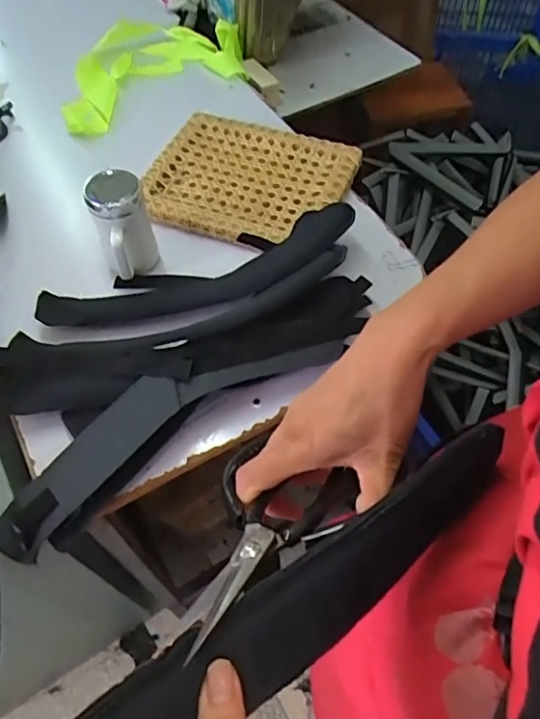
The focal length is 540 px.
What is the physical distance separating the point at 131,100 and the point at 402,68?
618 mm

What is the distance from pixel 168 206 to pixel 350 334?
14.21 inches

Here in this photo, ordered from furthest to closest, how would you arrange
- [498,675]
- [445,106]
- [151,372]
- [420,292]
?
[445,106] → [151,372] → [420,292] → [498,675]

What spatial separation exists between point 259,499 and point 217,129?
763 millimetres

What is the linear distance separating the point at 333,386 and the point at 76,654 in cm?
113.4

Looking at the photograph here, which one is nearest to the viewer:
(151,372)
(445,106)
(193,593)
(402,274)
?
(151,372)

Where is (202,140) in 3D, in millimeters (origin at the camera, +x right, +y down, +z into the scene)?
(-115, -371, 911)

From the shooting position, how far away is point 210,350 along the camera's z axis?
0.64 m

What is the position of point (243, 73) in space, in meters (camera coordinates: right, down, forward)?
(-0.051, -0.555, 1.046)

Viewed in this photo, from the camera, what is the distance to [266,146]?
2.962ft

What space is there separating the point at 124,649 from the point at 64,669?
13.0 cm

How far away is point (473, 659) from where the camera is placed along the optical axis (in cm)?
27.9

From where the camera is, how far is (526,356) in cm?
106.7

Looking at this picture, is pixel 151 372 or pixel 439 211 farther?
pixel 439 211

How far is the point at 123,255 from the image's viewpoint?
725mm

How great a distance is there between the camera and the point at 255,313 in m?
0.68

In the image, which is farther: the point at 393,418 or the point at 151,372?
the point at 151,372

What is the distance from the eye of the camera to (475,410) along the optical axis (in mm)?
1139

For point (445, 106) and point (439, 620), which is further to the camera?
point (445, 106)

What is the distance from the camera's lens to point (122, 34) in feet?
3.61

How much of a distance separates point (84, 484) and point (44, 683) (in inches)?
32.93

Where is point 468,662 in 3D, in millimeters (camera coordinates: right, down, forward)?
(103, 157, 279)

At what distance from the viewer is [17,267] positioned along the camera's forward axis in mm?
891
